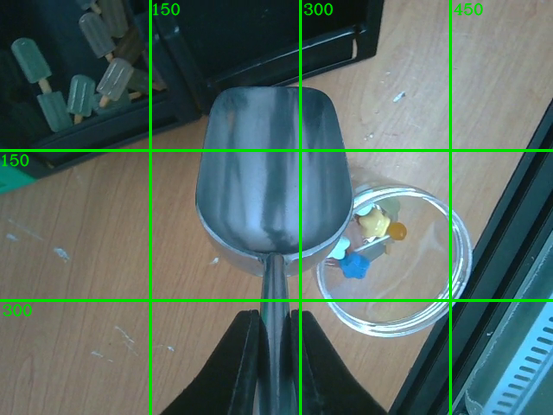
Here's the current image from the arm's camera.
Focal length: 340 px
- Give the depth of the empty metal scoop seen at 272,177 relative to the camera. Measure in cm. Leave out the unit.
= 12.9
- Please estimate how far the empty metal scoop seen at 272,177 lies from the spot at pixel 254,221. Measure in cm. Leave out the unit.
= 1.9
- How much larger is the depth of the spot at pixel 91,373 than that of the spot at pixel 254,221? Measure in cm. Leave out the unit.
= 17.3
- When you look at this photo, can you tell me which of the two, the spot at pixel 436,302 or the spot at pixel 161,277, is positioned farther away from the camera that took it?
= spot at pixel 161,277
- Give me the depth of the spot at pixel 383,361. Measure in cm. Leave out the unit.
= 30.8
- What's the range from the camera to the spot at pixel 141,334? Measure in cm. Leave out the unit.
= 28.8
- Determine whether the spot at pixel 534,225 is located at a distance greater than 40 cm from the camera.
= No.
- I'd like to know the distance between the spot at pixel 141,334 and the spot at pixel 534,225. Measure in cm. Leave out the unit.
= 35.2
